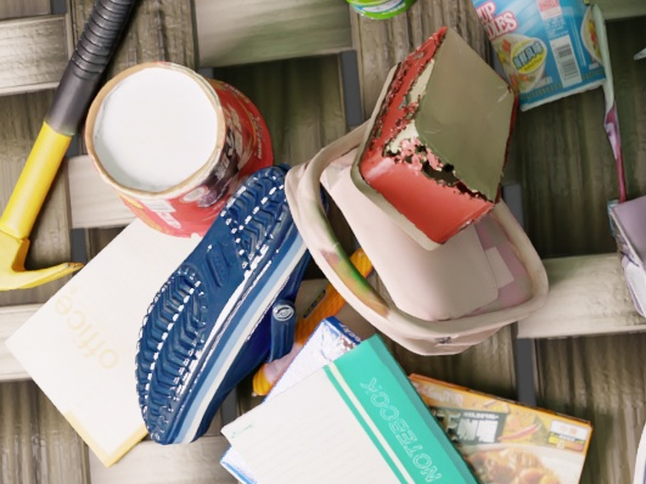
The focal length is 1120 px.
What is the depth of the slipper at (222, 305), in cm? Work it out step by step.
Opposite edges: (286, 167), (155, 442)
True size across the line of sight ≈ 24.2 cm
Size in pixels = √((286 − 155)² + (442 − 167)²) = 305 px
Depth = focal length × true size / size in pixels = 1120 × 24.2 / 305 = 88.9 cm
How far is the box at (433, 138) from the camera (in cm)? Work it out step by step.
Opposite edges: (375, 205), (503, 78)
True size across the line of sight ≈ 12.7 cm
Size in pixels = √((503 − 375)² + (205 − 78)²) = 180 px
Depth = focal length × true size / size in pixels = 1120 × 12.7 / 180 = 79.0 cm
